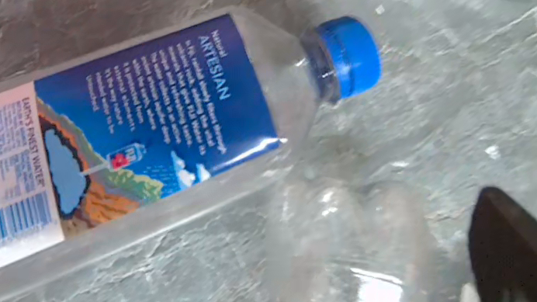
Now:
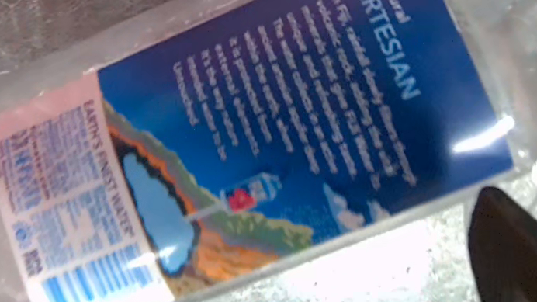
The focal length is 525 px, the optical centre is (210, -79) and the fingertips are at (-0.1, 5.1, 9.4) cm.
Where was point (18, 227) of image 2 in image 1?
out of view
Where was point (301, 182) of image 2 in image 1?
[158, 149]
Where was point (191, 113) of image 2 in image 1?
[94, 103]
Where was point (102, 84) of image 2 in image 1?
[36, 88]
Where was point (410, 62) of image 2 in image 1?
[225, 78]
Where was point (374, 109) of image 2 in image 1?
[204, 104]
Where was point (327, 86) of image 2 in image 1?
[178, 90]
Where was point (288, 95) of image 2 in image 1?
[155, 94]
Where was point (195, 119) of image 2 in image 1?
[96, 107]
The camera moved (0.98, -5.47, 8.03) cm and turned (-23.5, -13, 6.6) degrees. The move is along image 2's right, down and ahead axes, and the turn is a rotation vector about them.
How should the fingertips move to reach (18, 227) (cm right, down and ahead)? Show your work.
In image 1: out of view, so can't triangulate
Depth ≈ 11.4 cm
Right of the camera ≈ -4.2 cm
Down from the camera ≈ 6.2 cm
From the fingertips = (right, down, depth) - fingertips = (-4.2, 6.2, 11.4) - (-0.1, 5.1, 9.4) = (-4.1, 1.1, 2.0) cm
Is that point where the fingertips would close? no
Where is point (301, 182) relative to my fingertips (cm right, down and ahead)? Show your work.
In image 1: (158, 149)
Lens distortion: small
Corrected for the turn = (158, 149) rotated by (23.5, 13, -6.6) degrees = (291, -81)
Disparity in y = -81 - 182 = -263 px
Pixels from centre = -81 - (-79) = -2 px
Depth = (focal length · move down - pixels from centre · move ahead) / disparity = (525 · (-5.47) - (-2) · 8.03) / (-263) = (-2871.75 - (-16.06)) / (-263) = -2855.69 / (-263) = 10.9 cm
Right of the camera ≈ 1.9 cm
Down from the camera ≈ 5.0 cm
From the fingertips = (right, down, depth) - fingertips = (1.9, 5.0, 10.9) - (-0.1, 5.1, 9.4) = (2.0, -0.1, 1.5) cm
Is that point where the fingertips would close? maybe
